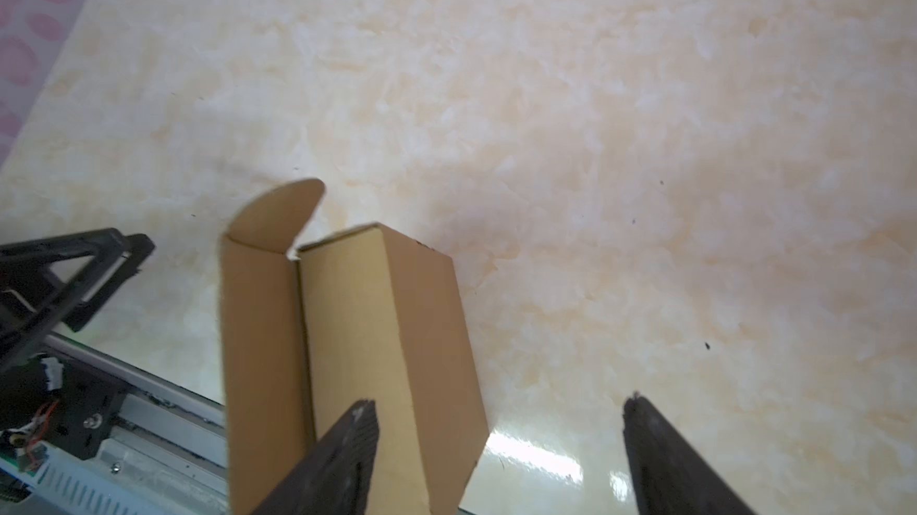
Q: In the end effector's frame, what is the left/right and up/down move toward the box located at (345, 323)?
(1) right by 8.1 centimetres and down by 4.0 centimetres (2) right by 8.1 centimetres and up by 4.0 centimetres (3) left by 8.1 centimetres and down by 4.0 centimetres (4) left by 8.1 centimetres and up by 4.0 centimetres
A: 3
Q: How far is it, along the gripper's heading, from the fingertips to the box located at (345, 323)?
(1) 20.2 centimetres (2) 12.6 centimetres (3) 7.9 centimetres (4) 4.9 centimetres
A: 3
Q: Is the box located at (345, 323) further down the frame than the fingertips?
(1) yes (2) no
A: 2
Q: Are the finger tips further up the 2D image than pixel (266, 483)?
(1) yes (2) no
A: 1
